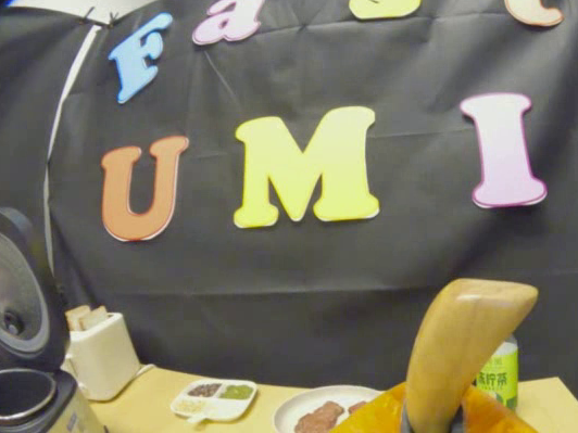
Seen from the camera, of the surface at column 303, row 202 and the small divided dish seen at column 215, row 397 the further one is the surface at column 303, row 202.
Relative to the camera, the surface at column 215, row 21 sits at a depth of 99.2 cm.
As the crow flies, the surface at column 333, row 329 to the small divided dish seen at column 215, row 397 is 32.9 cm.
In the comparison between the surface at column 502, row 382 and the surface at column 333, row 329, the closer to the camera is the surface at column 502, row 382.
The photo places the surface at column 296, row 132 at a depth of 87.0 cm.
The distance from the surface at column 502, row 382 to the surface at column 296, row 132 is 76.3 cm.
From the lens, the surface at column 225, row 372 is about 83.3 cm away.
